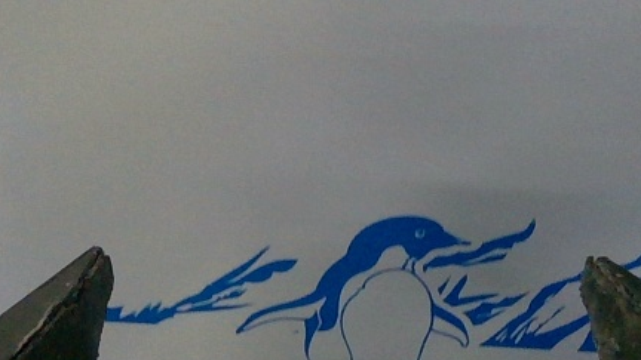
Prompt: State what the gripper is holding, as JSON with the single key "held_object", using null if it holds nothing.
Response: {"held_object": null}

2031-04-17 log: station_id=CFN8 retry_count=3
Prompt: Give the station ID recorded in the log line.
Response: The station ID is CFN8.

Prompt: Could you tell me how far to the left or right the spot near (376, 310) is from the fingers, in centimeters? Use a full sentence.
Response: Relative to the jaws, the side-to-side position of the spot near (376, 310) is 2.8 centimetres to the right.

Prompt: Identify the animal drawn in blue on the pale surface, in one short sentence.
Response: It is a penguin.

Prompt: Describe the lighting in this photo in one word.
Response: Dim

